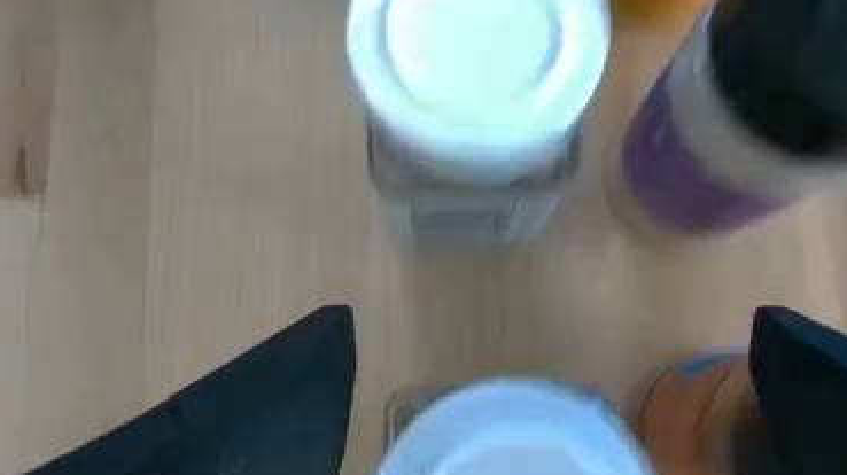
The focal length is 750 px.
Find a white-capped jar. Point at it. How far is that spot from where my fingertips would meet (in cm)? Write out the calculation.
Where the fingertips would meet: at (558, 335), depth: about 10.9 cm
White-capped jar: at (480, 19), depth: about 12.5 cm
Ahead = object depth - fingertip depth = 12.5 - 10.9 = 1.6 cm
Right of the fingertips: about -1.2 cm
Down from the fingertips: about -5.0 cm
Distance = sqrt(ahead^2 + right^2 + down^2) = sqrt(1.6^2 + (-1.2)^2 + (-5.0)^2) = 5.4 cm
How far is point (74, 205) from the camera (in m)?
0.267
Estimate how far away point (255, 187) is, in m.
0.227
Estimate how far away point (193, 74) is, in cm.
23.4
